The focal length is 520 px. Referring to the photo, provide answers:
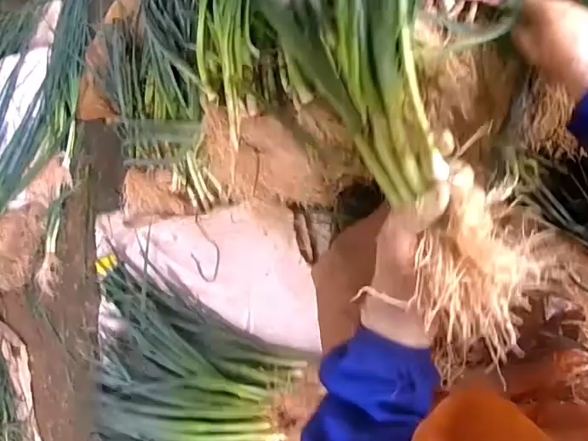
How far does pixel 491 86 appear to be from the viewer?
1.802 ft

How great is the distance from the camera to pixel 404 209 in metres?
0.399

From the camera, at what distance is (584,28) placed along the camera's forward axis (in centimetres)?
42.6

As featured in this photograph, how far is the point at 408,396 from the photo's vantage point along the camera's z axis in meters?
0.404

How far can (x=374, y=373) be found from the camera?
1.370ft

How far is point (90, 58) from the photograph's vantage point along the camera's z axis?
5.209ft

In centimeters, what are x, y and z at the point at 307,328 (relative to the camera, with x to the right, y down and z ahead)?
(2.0, 21.2, 102.2)

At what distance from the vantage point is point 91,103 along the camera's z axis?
155.5cm

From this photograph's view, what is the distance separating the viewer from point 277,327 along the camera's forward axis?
1072 millimetres

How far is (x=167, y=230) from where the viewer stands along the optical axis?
1.226m

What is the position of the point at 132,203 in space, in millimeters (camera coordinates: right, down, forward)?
(-380, -28, 1178)

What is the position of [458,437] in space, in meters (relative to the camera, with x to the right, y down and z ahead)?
(0.117, 0.174, 0.373)
